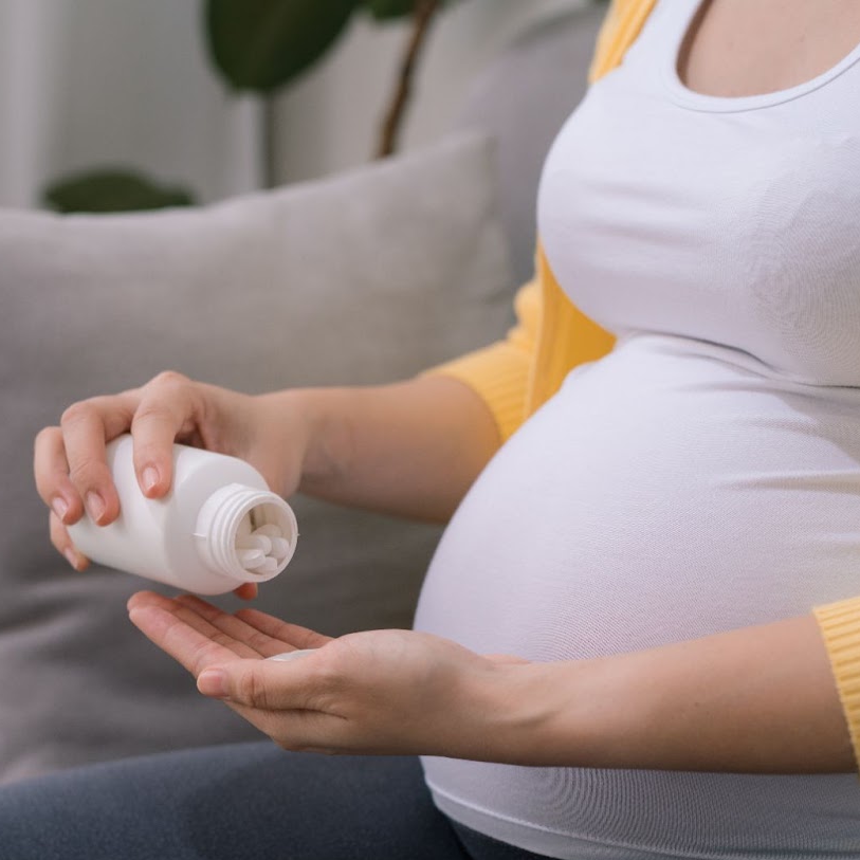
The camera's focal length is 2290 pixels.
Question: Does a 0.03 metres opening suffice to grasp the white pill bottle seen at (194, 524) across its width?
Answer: no

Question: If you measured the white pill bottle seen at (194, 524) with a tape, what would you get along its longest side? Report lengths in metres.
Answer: Best guess, 0.10 metres.

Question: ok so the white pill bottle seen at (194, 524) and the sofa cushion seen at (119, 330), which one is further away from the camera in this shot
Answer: The sofa cushion is deeper.

